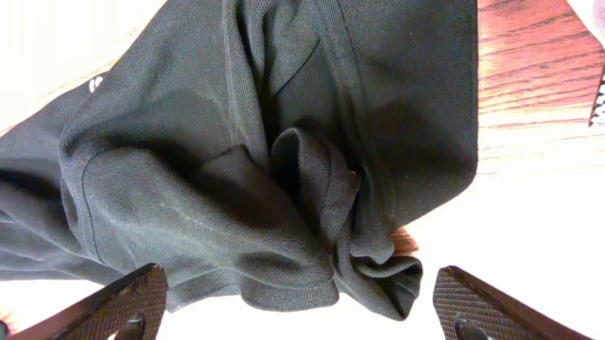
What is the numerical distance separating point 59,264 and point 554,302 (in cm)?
38.6

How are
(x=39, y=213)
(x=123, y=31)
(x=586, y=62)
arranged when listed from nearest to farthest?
(x=586, y=62) < (x=123, y=31) < (x=39, y=213)

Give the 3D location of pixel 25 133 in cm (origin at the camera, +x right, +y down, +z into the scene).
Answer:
(-19.6, -2.5, 21.7)

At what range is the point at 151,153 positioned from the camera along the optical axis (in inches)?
6.93

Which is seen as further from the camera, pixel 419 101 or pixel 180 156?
pixel 180 156

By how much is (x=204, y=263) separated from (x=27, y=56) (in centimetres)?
17.5

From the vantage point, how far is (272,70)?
15.6 centimetres

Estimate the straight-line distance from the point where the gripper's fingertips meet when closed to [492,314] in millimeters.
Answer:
51

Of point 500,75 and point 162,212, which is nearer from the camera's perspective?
point 500,75

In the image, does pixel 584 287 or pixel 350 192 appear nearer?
pixel 350 192

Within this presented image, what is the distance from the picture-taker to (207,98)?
0.17 meters

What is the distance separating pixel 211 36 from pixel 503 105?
0.487 ft

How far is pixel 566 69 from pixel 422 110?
6.3 centimetres

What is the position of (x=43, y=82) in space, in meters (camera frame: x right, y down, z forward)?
(-0.171, -0.058, 0.203)

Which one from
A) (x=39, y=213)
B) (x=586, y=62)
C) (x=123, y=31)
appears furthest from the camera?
(x=39, y=213)

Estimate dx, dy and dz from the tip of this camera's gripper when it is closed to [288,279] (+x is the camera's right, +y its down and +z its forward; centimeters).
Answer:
(-0.6, 2.5, 7.1)

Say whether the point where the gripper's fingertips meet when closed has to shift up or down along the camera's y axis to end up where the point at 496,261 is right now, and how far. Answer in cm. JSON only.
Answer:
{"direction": "down", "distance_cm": 2.5}

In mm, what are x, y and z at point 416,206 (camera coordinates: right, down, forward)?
(67, 22, 175)

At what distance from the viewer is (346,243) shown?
0.561 ft

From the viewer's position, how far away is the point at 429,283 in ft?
0.71

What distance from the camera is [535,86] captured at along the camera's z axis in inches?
5.63

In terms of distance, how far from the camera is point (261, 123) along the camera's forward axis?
0.16 metres

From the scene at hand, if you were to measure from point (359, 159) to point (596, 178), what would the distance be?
12.2cm

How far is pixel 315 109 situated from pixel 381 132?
0.121 feet

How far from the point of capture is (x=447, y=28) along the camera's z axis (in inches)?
5.33

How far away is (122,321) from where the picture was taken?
2.86 inches

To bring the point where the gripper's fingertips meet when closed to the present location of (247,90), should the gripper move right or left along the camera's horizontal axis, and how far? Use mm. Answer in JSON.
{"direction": "left", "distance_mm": 26}
